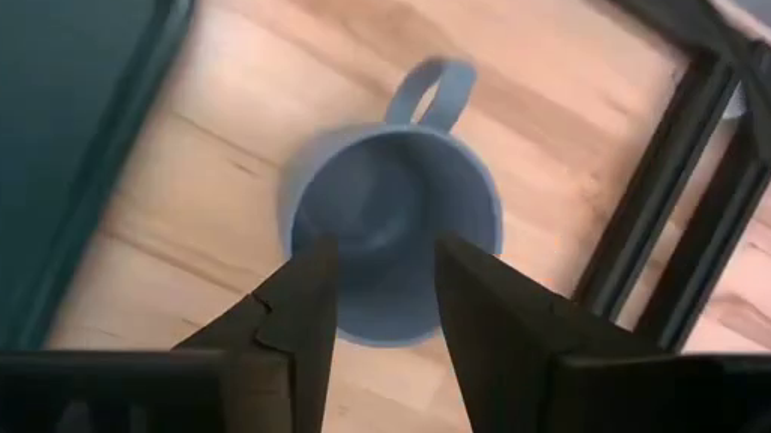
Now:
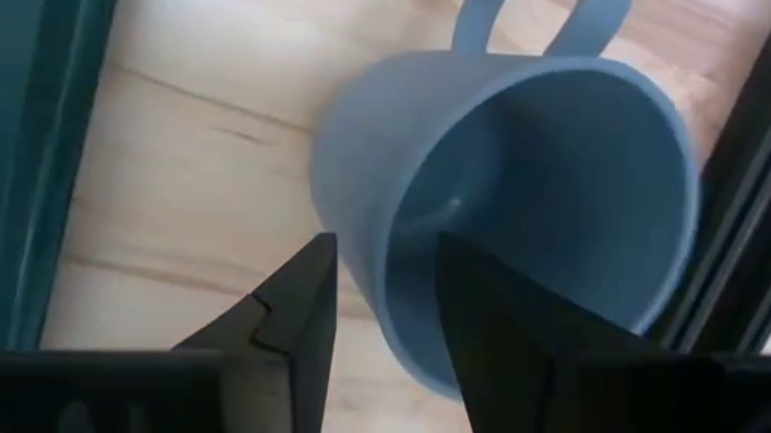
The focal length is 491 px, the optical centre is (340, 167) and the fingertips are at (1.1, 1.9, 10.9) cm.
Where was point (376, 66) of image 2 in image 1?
[334, 129]
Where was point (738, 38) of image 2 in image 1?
[618, 153]
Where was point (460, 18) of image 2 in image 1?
[391, 104]
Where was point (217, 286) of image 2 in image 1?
[197, 271]
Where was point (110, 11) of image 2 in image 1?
[168, 72]
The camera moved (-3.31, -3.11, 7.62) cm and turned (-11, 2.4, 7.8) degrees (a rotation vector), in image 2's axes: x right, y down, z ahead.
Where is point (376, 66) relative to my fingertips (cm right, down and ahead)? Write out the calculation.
Same point in image 1: (334, 129)
Lens distortion: small
Without the rotation = (334, 129) rotated by (11, -2.4, -7.8) degrees = (301, 34)
Parallax in x = 301 − 376 = -75 px
Pixels from centre = 301 − 340 = -39 px
Depth = (focal length × move right − pixels from centre × move ahead) ÷ parallax = (491 × (-3.31) − (-39) × 7.62) ÷ (-75) = (-1625.21 − (-297.18)) ÷ (-75) = -1328.03 ÷ (-75) = 17.7 cm
Right of the camera = (x − centre x) × depth ÷ focal length = (376 − 340) × 17.7 ÷ 491 = 1.3 cm
Down from the camera = (y − centre y) × depth ÷ focal length = (66 − 167) × 17.7 ÷ 491 = -3.6 cm
From the fingertips = (right, down, depth) − fingertips = (1.3, -3.6, 17.7) − (1.1, 1.9, 10.9) = (0.2, -5.5, 6.8) cm
Between the fingers? no
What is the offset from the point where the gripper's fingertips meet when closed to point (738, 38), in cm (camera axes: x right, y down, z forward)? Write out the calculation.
Same point in image 1: (618, 153)
Lens distortion: small
Without the rotation = (618, 153) rotated by (11, -2.4, -7.8) degrees = (589, 22)
Parallax in x = 589 − 738 = -149 px
Pixels from centre = 589 − 340 = 249 px
Depth = (focal length × move right − pixels from centre × move ahead) ÷ parallax = (491 × (-3.31) − 249 × 7.62) ÷ (-149) = (-1625.21 − 1897.38) ÷ (-149) = -3522.59 ÷ (-149) = 23.6 cm
Right of the camera ≈ 19.4 cm
Down from the camera ≈ -6.3 cm
From the fingertips = (right, down, depth) − fingertips = (19.4, -6.3, 23.6) − (1.1, 1.9, 10.9) = (18.3, -8.2, 12.7) cm
Between the fingers? no
